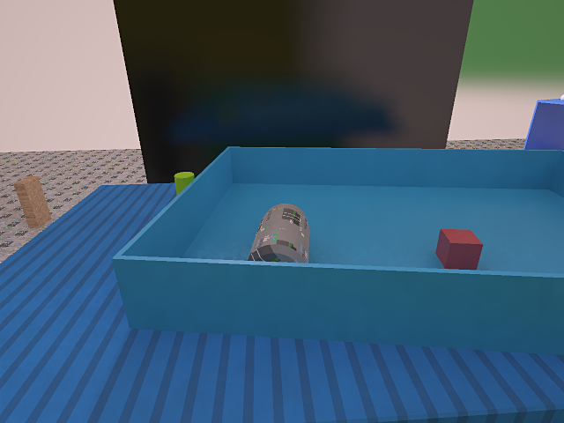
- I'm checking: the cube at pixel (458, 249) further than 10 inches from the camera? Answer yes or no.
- yes
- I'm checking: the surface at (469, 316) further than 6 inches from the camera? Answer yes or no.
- yes
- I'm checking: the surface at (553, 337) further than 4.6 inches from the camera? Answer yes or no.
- yes
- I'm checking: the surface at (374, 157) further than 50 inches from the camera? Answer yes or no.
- no
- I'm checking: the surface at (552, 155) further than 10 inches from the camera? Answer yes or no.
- yes
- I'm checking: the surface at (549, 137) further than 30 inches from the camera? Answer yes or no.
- yes
